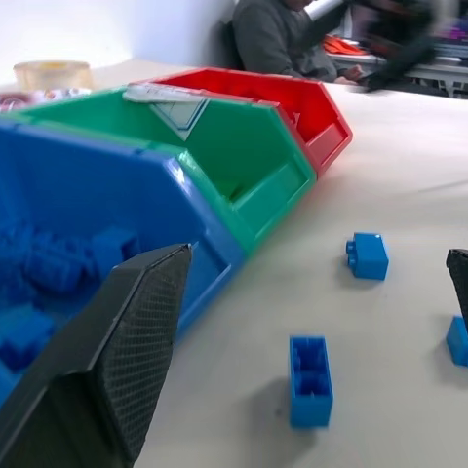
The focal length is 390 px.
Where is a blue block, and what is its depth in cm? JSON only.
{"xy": [309, 370], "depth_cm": 16.7}
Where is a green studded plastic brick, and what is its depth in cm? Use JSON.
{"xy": [261, 190], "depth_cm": 24.3}
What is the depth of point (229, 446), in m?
0.152
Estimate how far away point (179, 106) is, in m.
0.305
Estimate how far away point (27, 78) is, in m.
0.469
